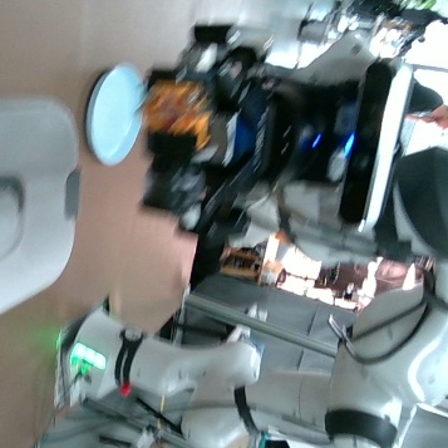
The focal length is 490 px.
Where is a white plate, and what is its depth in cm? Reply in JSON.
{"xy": [118, 93], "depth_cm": 96.3}
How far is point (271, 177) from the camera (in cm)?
31.3
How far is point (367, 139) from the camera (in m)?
0.283
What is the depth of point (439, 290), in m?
0.500
